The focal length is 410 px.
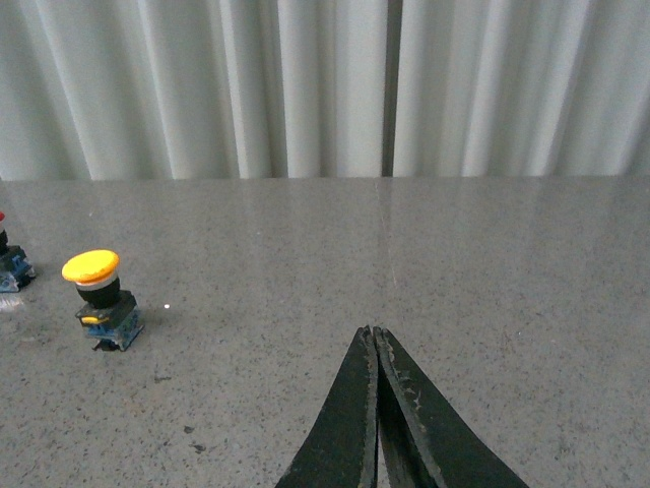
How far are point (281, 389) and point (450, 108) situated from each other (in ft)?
1.775

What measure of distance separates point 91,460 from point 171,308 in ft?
0.489

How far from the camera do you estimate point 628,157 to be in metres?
0.667

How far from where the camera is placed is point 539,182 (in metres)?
0.643

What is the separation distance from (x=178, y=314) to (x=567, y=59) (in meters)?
0.642

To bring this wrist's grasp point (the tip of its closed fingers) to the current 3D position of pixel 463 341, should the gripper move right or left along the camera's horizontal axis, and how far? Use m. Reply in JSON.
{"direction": "right", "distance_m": 0.107}

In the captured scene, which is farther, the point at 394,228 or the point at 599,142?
the point at 599,142

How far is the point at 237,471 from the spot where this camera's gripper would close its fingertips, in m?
0.191

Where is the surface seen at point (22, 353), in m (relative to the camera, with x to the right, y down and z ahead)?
(-0.248, 0.086, 0.329)

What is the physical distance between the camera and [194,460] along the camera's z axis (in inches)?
9.79

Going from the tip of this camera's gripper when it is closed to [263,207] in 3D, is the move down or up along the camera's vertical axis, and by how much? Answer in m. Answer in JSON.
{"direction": "up", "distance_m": 0.080}

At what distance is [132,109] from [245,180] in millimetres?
223

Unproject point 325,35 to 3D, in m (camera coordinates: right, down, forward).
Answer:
(0.000, -0.322, 0.606)

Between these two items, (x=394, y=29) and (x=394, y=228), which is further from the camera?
(x=394, y=29)

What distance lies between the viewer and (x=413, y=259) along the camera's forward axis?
44.8cm

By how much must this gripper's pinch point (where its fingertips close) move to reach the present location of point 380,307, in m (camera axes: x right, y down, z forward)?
(0.043, 0.032, 0.275)

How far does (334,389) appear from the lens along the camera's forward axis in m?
0.075

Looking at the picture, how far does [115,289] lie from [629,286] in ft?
1.563

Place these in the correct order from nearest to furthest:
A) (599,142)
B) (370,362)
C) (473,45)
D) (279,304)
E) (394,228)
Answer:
(370,362) < (279,304) < (394,228) < (473,45) < (599,142)

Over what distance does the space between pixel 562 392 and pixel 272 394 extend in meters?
0.209

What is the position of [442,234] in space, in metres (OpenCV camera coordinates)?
(0.144, -0.018, 0.499)

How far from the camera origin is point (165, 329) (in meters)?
0.352

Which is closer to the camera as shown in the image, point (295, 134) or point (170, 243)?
point (170, 243)

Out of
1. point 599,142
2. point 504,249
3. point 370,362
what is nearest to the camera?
point 370,362

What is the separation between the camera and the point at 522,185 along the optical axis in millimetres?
636

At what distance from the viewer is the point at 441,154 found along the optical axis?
69.2cm

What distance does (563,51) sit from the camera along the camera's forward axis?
593mm
